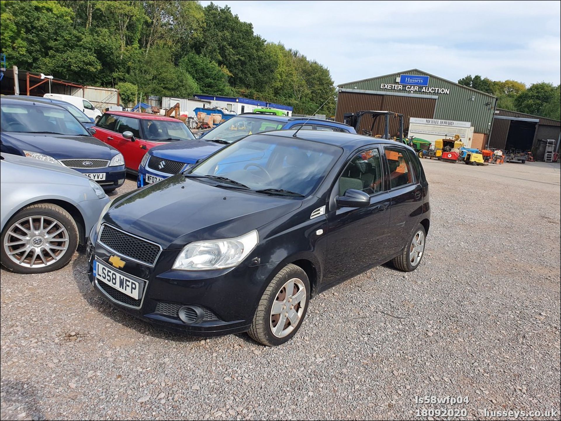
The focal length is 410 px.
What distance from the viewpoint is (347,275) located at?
158 inches

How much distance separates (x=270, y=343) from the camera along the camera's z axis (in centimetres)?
313

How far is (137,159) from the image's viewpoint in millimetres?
9039

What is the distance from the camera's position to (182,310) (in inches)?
108

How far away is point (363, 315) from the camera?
3.95 metres

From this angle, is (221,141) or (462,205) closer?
(221,141)

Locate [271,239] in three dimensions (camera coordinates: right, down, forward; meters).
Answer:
(-0.06, 0.21, 2.98)

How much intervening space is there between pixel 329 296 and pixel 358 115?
13221 millimetres

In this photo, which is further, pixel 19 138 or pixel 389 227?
pixel 389 227

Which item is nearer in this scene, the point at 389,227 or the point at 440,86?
the point at 389,227

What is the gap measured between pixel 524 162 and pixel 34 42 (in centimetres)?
4275

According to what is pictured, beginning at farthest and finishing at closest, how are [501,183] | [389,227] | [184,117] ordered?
[184,117] → [501,183] → [389,227]

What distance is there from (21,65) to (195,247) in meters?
1.86

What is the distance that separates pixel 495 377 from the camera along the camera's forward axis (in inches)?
123

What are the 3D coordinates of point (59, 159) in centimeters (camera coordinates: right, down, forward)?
(-99, -23, 184)

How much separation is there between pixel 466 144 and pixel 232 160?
120ft

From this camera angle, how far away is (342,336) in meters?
3.49

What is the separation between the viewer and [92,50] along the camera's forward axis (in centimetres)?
126

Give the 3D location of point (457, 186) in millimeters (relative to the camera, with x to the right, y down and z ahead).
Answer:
(6419, -859, 14883)

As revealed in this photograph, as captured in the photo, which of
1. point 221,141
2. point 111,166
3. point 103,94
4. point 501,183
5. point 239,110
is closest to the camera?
point 103,94

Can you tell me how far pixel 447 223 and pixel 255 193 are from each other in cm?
622

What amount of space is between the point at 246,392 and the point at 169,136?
785 centimetres

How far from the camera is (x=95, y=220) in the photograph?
6.17 ft
